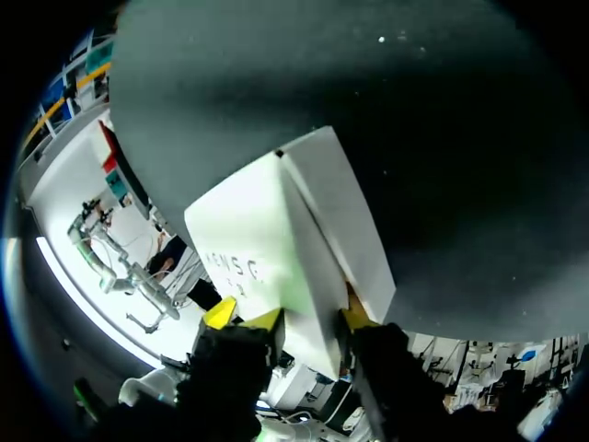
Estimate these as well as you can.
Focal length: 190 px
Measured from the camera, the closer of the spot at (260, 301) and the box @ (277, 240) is the box @ (277, 240).
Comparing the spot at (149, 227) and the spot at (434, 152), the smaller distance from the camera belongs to the spot at (434, 152).
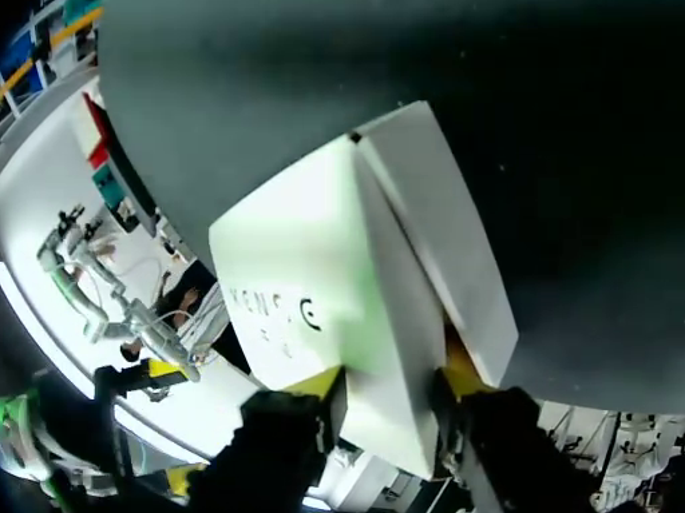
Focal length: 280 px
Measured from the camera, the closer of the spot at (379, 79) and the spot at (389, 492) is the spot at (379, 79).
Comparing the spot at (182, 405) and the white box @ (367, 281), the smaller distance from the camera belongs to the white box @ (367, 281).
